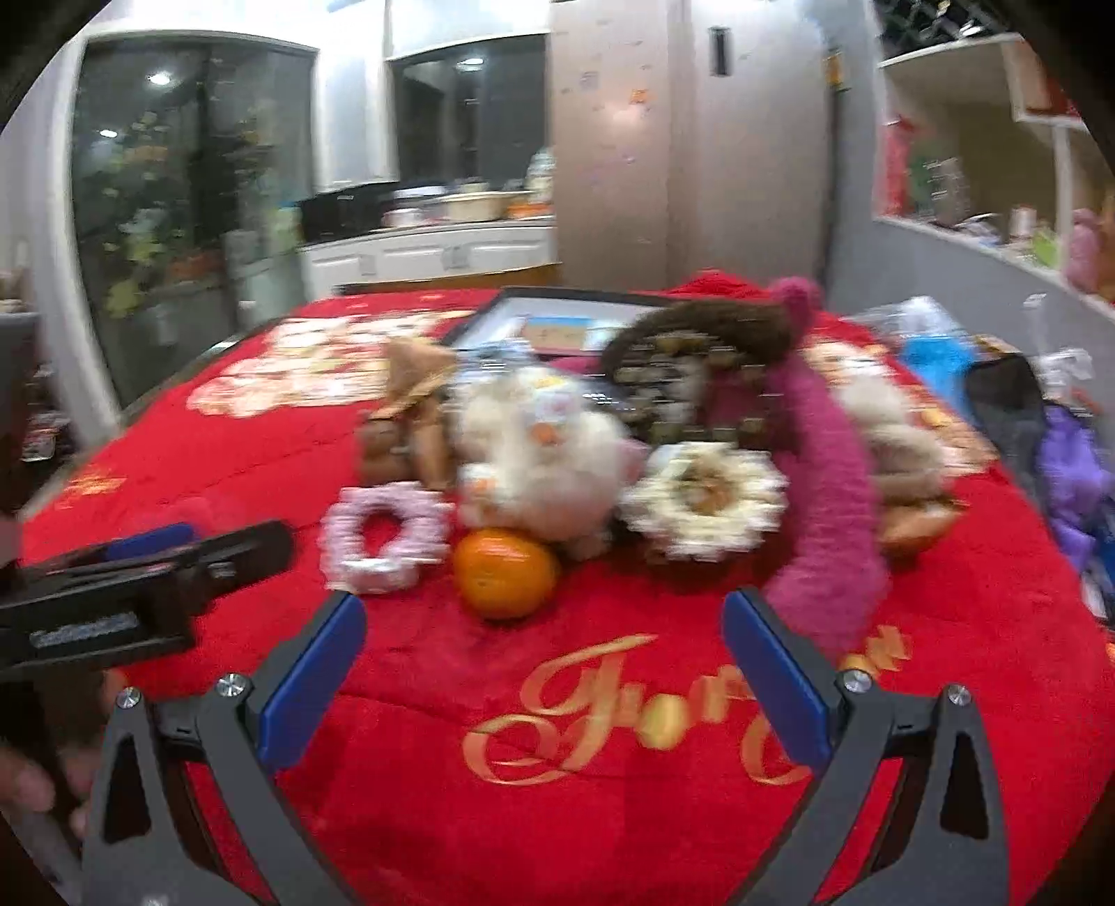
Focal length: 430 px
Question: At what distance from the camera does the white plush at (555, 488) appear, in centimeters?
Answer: 15 cm

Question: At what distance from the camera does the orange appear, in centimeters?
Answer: 15 cm

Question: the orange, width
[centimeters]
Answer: 4 cm

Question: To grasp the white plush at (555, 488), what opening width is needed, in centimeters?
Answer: 6 cm

